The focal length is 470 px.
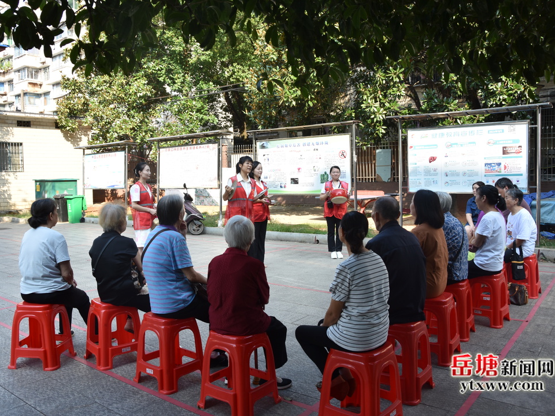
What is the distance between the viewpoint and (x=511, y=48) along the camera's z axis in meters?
3.29

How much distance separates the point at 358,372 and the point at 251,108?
15.3 meters

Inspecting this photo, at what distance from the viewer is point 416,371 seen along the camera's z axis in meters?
3.23

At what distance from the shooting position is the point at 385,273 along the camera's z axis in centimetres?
293

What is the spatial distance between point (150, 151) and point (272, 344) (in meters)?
17.8

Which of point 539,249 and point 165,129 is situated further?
point 165,129

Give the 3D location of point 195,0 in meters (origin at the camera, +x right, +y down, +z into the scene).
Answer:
(-0.52, -1.31, 2.97)

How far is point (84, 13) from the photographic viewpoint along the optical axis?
3096mm

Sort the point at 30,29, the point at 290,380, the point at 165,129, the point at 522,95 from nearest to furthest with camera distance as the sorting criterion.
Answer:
the point at 30,29 < the point at 290,380 < the point at 522,95 < the point at 165,129

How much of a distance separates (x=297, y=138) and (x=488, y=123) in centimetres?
420

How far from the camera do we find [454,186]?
29.5 ft

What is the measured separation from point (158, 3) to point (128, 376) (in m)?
2.83

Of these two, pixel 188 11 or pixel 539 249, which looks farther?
pixel 539 249

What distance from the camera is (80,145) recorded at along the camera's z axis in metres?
21.5

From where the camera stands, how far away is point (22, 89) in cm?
5529

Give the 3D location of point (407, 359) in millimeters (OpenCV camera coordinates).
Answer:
(882, 1028, 3226)

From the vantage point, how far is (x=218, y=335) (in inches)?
124

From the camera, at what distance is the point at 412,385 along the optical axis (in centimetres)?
321

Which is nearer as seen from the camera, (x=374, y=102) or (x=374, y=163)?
(x=374, y=102)

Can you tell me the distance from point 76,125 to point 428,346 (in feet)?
65.4

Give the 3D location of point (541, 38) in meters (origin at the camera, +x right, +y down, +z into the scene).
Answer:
(2.13, -1.37, 3.87)

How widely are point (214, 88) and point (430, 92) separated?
9.05 m

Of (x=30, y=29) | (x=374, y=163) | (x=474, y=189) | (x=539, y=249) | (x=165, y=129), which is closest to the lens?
(x=30, y=29)
